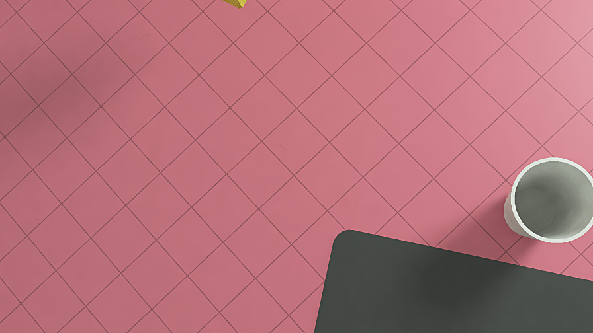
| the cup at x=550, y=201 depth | 0.727 meters |
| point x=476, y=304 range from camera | 0.724 meters |
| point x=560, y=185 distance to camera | 0.683 meters |
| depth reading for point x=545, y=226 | 0.724 meters |
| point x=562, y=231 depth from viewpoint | 0.664 meters |
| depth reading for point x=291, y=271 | 0.751 meters |
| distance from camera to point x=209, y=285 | 0.758 meters |
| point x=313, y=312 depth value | 0.742 meters |
